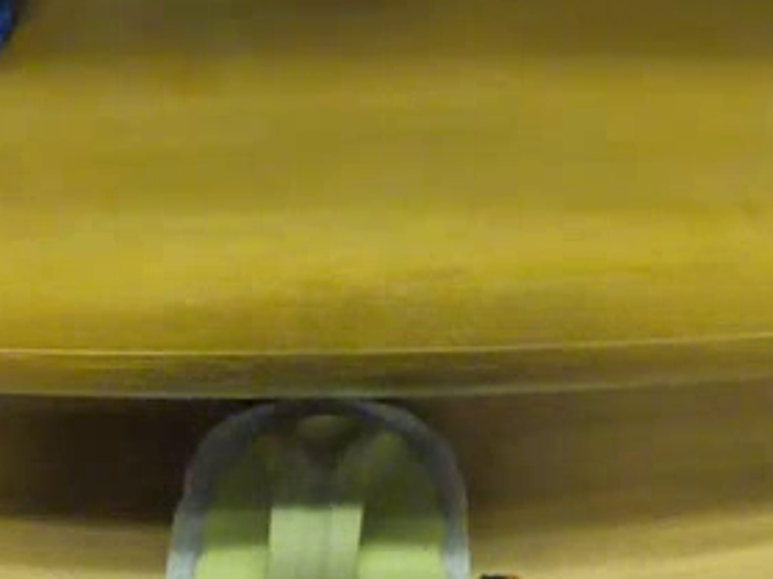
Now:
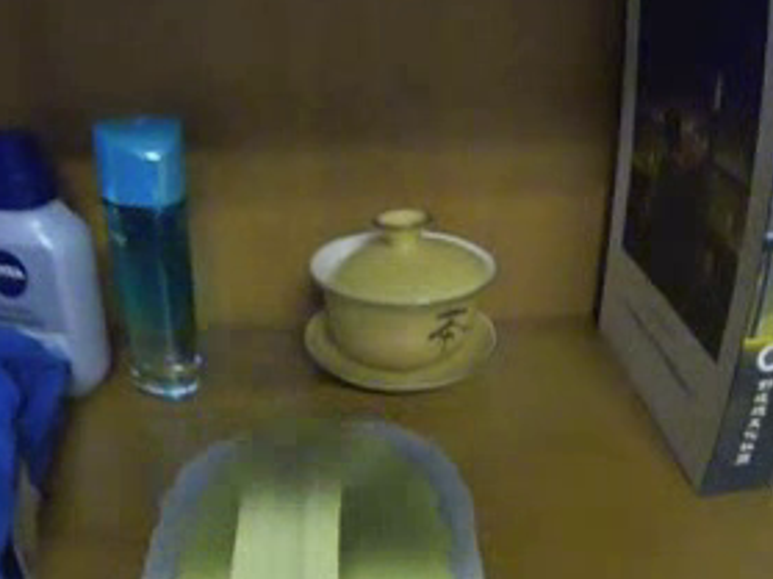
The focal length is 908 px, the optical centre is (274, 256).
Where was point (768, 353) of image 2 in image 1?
out of view
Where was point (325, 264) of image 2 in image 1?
out of view
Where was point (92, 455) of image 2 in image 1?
out of view
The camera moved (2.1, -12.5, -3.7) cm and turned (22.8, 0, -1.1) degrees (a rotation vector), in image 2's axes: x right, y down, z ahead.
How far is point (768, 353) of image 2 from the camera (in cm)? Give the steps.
Same point in image 1: out of view, so can't triangulate
Depth by eye ≈ 29.7 cm
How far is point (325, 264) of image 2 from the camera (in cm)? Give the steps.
Same point in image 1: out of view, so can't triangulate
Depth by eye ≈ 43.0 cm
